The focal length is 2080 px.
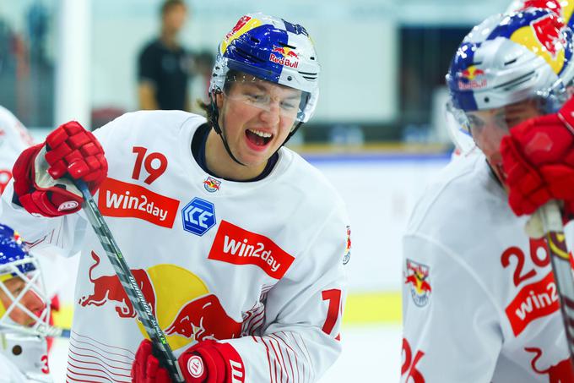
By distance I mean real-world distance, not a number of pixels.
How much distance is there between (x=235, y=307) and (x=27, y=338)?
38.7 inches

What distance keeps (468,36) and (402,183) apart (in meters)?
7.72

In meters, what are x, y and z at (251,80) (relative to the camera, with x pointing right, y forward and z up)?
(-0.07, 4.20, 0.22)

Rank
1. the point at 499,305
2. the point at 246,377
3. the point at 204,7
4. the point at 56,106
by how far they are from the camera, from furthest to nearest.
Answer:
1. the point at 204,7
2. the point at 56,106
3. the point at 246,377
4. the point at 499,305

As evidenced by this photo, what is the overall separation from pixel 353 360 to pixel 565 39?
16.5 feet

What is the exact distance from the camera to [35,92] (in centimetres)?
1153

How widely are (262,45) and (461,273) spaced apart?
87 centimetres

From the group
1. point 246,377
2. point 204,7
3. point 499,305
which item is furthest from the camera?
point 204,7

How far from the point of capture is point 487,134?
3484mm

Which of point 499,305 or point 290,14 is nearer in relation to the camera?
point 499,305

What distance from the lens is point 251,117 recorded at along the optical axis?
4.18 meters

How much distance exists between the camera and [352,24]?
17.5 m

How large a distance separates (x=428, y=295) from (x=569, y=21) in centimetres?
107

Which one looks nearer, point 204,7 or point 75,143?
point 75,143

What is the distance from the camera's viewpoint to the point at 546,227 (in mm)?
3143

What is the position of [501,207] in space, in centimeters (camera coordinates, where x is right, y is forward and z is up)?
(37, 354, -3)

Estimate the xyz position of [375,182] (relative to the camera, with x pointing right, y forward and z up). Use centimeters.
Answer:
(48, 1120, 5)

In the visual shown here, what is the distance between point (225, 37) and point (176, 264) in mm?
486

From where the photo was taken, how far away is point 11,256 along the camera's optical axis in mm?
4727

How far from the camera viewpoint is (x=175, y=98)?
1225 centimetres

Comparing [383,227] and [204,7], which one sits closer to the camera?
[383,227]

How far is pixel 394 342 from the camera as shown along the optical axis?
29.8ft

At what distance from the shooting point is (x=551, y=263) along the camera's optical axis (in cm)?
320
